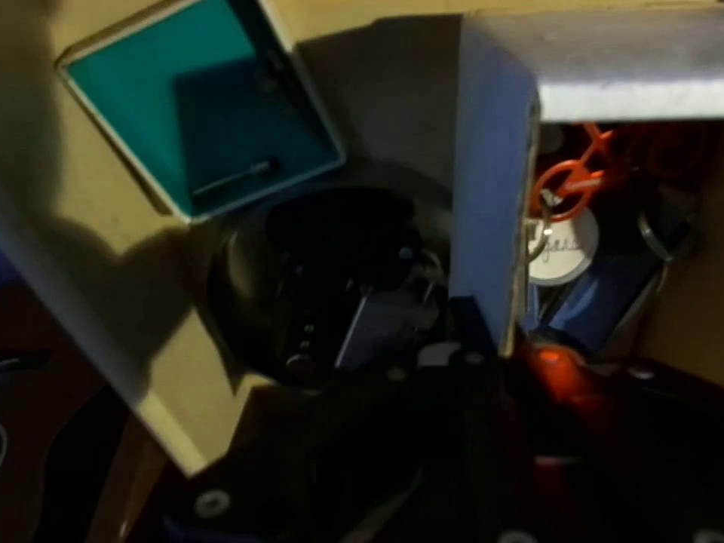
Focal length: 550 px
Find the depth of the point at column 29, row 341.
=> 24.2 inches
The point at column 191, row 317 vs the point at column 513, row 354, which is nearer the lens?
=> the point at column 513, row 354
What's the z-distance of the point at column 131, row 196 from the camera?
=> 8.6 inches
Depth of the point at column 234, row 311 from the viewer?
=> 10.3 inches
Quick one: the point at column 437, row 105 or the point at column 266, row 260, which is farther out from the camera?
=> the point at column 266, row 260
